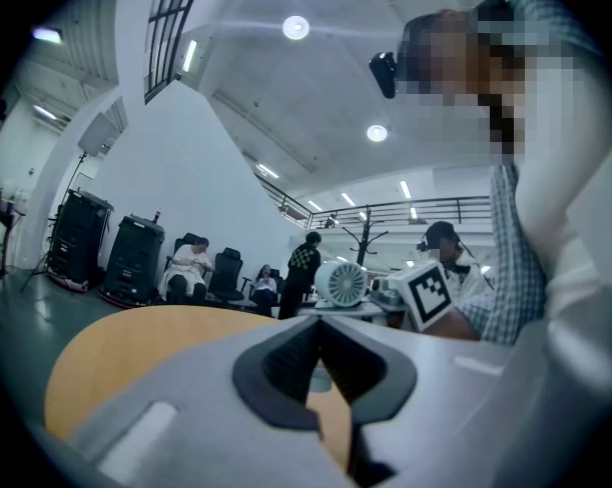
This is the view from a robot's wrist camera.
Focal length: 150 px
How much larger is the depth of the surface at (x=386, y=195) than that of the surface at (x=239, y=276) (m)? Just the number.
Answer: 2.73
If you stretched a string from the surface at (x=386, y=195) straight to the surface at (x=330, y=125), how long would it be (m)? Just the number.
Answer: 3.22
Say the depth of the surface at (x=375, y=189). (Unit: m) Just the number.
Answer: 5.14
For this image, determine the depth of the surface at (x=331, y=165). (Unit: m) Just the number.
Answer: 5.08
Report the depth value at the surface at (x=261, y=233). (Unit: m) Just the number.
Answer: 2.75
